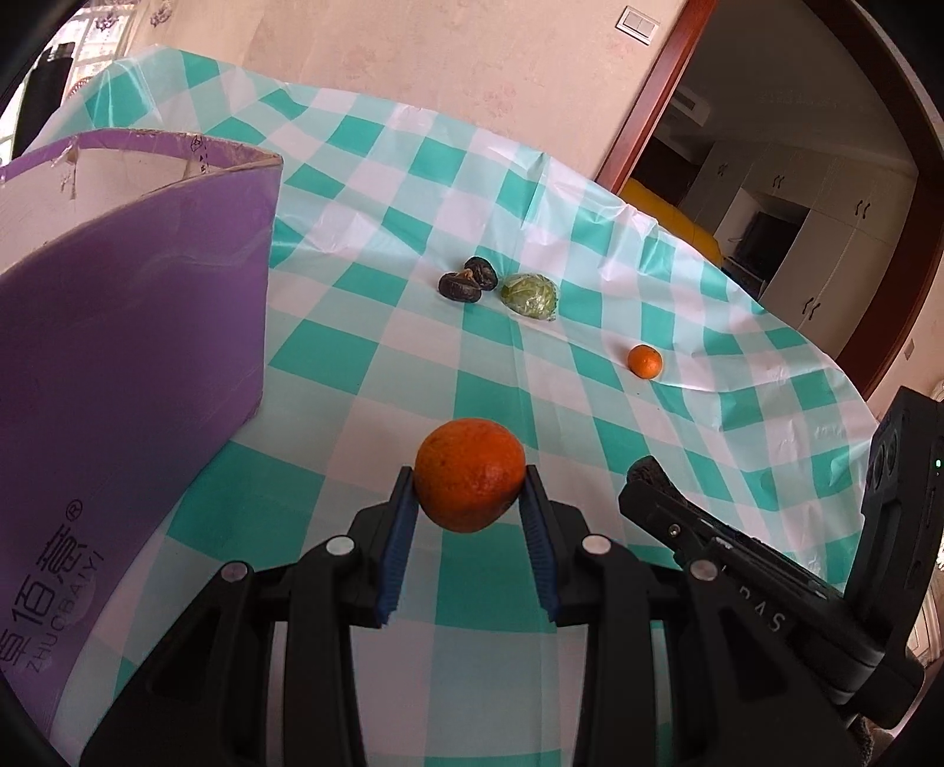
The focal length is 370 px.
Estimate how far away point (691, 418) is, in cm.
37.0
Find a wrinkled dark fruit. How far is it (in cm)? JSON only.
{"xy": [479, 270], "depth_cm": 37.3}
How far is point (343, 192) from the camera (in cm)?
33.8
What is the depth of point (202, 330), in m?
0.09
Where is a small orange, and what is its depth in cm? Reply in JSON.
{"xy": [470, 464], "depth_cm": 10.7}
